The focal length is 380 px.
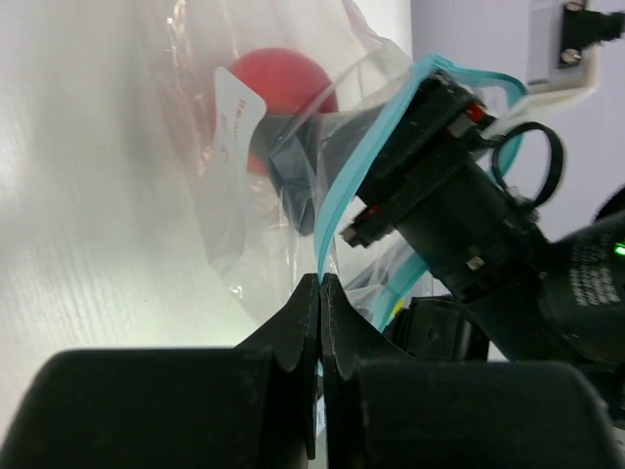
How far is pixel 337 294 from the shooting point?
0.120 m

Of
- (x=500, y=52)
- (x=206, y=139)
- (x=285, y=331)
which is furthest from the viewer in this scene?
(x=500, y=52)

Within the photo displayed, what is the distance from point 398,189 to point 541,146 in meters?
0.468

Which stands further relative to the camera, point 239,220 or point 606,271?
point 239,220

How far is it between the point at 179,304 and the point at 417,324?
0.733 feet

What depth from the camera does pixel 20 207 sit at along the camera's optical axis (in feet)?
0.566

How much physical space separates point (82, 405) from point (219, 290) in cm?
25.4

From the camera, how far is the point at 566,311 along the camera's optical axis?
15.2 centimetres

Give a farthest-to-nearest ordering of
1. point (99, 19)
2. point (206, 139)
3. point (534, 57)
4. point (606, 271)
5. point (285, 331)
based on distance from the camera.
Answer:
1. point (206, 139)
2. point (99, 19)
3. point (534, 57)
4. point (606, 271)
5. point (285, 331)

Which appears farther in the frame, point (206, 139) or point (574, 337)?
point (206, 139)

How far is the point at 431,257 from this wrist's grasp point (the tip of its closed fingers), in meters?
0.080

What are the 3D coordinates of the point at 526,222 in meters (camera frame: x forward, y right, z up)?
(0.189, 0.105, 0.006)

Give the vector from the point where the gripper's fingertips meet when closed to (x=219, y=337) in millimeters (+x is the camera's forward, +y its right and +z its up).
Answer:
(134, -74, -57)

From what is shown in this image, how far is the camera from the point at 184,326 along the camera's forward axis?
25.6cm

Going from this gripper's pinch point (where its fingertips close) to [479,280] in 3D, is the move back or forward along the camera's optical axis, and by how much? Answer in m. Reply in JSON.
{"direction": "forward", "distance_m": 0.042}

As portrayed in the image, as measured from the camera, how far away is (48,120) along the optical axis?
17.8cm

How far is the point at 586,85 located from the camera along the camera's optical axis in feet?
0.536

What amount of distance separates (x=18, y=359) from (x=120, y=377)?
0.642 ft

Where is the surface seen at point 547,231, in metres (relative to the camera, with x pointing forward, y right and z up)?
(0.580, 0.353, 0.006)

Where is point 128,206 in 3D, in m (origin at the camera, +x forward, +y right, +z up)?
(0.215, -0.107, 0.016)

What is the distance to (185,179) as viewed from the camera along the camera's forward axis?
9.66 inches

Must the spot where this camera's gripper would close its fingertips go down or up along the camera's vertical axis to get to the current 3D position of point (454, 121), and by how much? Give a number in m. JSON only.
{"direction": "up", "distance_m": 0.069}

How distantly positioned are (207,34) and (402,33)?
36.1 centimetres

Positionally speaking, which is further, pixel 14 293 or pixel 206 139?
pixel 206 139

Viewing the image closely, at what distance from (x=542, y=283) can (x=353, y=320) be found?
0.381 ft

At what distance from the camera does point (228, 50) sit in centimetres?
26.5

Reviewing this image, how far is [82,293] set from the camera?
7.80 inches
